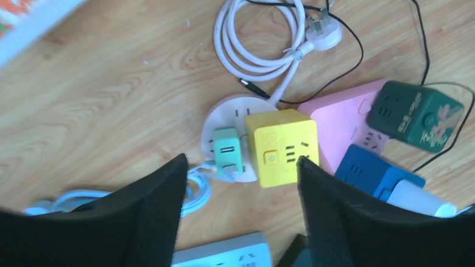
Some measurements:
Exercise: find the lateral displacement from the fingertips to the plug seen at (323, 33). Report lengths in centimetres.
8.2 centimetres right

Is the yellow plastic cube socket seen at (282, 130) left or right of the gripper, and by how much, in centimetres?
3.5 centimetres right

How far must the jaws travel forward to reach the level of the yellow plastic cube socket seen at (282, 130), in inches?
2.6 inches

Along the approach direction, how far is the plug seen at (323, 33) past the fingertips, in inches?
6.7 inches

